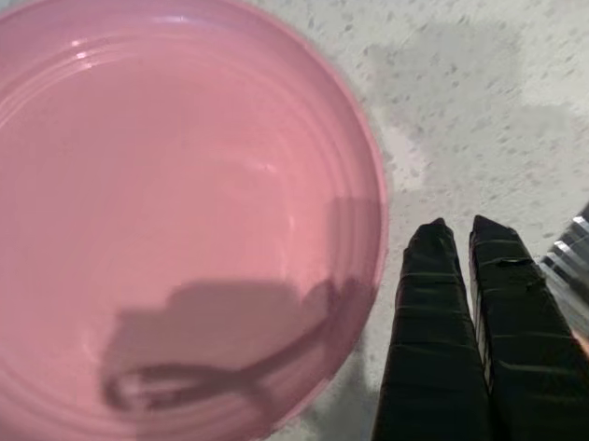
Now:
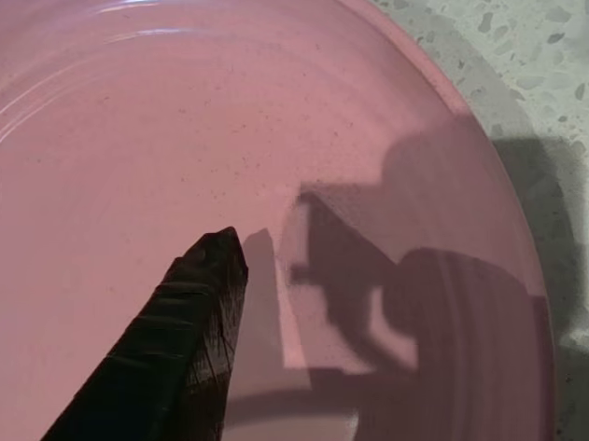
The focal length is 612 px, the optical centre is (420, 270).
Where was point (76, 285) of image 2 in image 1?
[106, 198]
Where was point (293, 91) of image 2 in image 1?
[231, 72]
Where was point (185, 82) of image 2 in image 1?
[163, 74]
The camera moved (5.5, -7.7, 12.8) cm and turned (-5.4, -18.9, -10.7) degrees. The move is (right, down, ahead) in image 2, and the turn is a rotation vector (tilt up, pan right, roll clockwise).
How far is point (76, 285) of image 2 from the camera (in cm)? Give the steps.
Same point in image 1: (106, 198)
Lens distortion: small
Corrected for the turn = (106, 198) rotated by (5.4, 18.9, 10.7) degrees = (349, 114)
Disparity in x = 349 - 76 = 273 px
Pixels from centre = 349 - 420 = -71 px
Depth = (focal length * move right - pixels from centre * move ahead) / disparity = (612 * 5.5 - (-71) * 12.8) / 273 = (3366 - (-908.8)) / 273 = 4274.8 / 273 = 15.7 cm
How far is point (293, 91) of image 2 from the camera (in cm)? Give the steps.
Same point in image 1: (231, 72)
Lens distortion: small
Corrected for the turn = (231, 72) rotated by (5.4, 18.9, 10.7) degrees = (480, 1)
Disparity in x = 480 - 293 = 187 px
Pixels from centre = 480 - 420 = 60 px
Depth = (focal length * move right - pixels from centre * move ahead) / disparity = (612 * 5.5 - 60 * 12.8) / 187 = (3366 - 768) / 187 = 2598 / 187 = 13.9 cm
